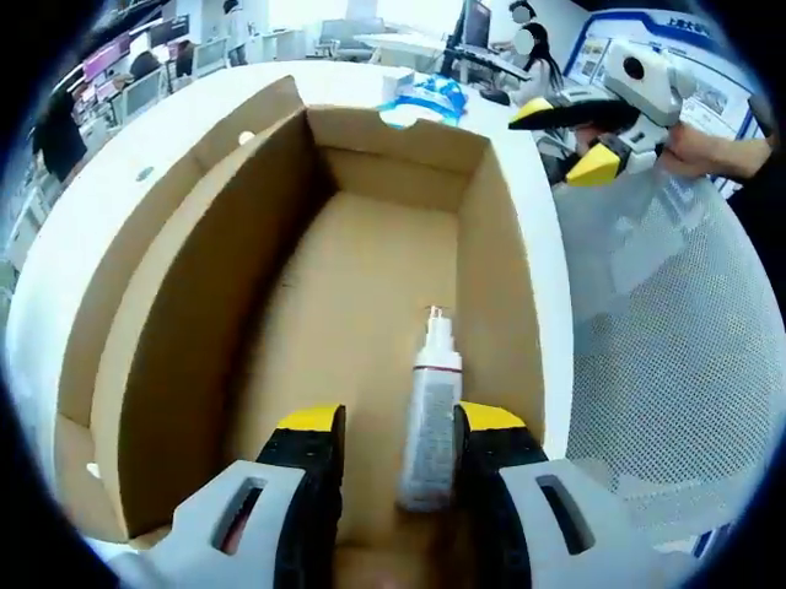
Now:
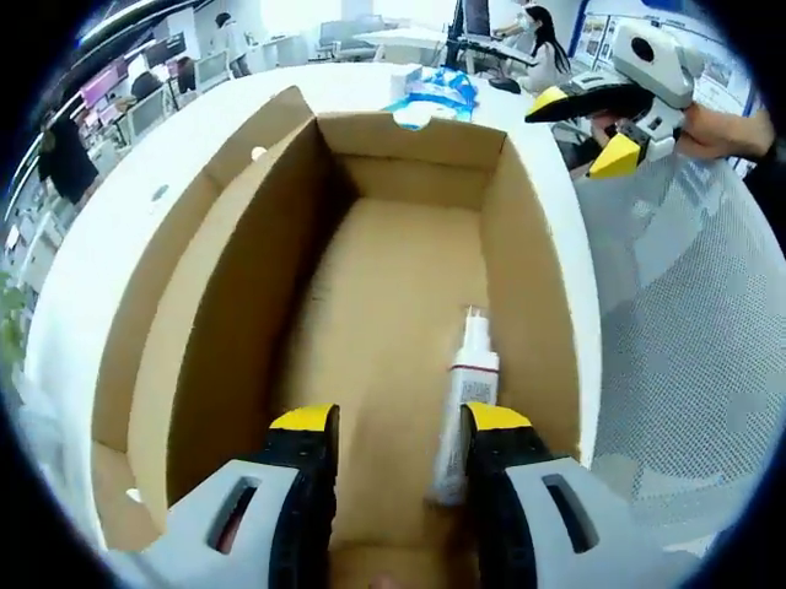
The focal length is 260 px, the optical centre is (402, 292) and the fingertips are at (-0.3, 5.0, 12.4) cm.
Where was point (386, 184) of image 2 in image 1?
[366, 180]
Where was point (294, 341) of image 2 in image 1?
[261, 327]
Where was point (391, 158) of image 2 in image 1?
[374, 155]
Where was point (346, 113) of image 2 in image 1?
[336, 107]
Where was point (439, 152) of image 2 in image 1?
[422, 154]
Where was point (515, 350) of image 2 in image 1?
[478, 351]
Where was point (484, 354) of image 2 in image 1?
[447, 353]
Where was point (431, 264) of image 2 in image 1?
[403, 262]
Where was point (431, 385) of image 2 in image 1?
[395, 384]
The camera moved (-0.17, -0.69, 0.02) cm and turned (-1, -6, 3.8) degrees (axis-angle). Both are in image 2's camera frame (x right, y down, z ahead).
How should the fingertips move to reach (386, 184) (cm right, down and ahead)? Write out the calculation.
Match in image 1: (366, 180)
Lens distortion: small
Corrected for the turn = (366, 180) rotated by (1, 6, -3.8) degrees = (386, 178)
Parallax in y = 178 − 184 = -6 px, too small to triangulate
Depth by eye ≈ 21.9 cm
Right of the camera ≈ -1.4 cm
Down from the camera ≈ -9.6 cm
From the fingertips = (right, down, depth) − fingertips = (-1.4, -9.6, 21.9) − (-0.3, 5.0, 12.4) = (-1.1, -14.6, 9.5) cm
Between the fingers? no
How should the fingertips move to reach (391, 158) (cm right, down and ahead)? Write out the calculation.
Match in image 1: (374, 155)
Lens distortion: small
Corrected for the turn = (374, 155) rotated by (1, 6, -3.8) degrees = (392, 151)
Parallax in y = 151 − 158 = -7 px, too small to triangulate
Depth by eye ≈ 19.4 cm
Right of the camera ≈ -0.9 cm
Down from the camera ≈ -11.0 cm
From the fingertips = (right, down, depth) − fingertips = (-0.9, -11.0, 19.4) − (-0.3, 5.0, 12.4) = (-0.6, -16.0, 7.0) cm
Between the fingers? no
